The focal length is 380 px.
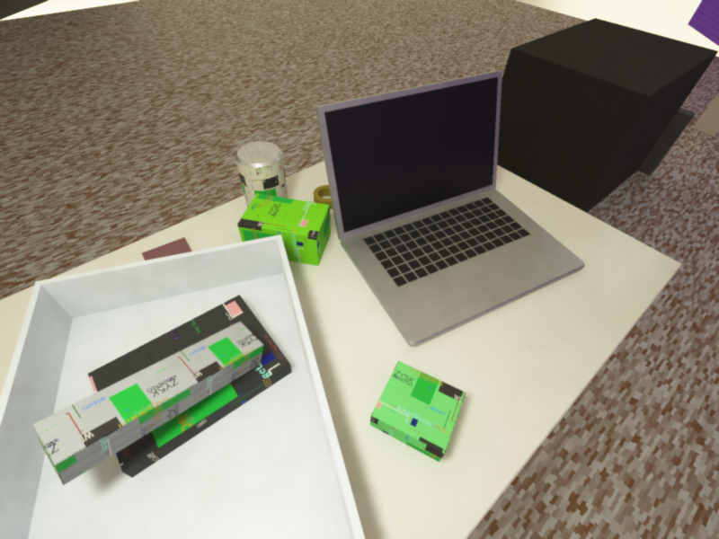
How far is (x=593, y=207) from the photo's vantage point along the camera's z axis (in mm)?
1791

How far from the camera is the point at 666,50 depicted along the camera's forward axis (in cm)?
155.4

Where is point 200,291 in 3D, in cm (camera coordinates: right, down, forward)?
(-23.1, 3.2, 54.8)

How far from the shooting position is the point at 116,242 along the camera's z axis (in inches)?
60.25

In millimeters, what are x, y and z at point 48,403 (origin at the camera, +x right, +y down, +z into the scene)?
(-348, 151, 423)

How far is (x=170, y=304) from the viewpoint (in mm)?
532

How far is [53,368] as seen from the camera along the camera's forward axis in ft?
1.460

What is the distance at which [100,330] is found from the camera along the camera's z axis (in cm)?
50.0

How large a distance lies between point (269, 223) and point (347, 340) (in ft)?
0.685

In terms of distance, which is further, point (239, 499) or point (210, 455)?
point (210, 455)

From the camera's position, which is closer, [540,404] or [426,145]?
[540,404]

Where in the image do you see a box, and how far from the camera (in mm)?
(144, 401), 342 mm

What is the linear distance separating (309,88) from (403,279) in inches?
93.46

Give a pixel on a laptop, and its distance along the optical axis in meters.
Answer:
(433, 206), 0.676 meters

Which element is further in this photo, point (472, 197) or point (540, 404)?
point (472, 197)

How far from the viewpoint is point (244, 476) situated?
0.391 metres

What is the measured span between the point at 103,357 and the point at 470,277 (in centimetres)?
51.0

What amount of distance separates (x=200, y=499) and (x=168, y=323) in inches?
9.01

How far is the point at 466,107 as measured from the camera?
0.622 meters
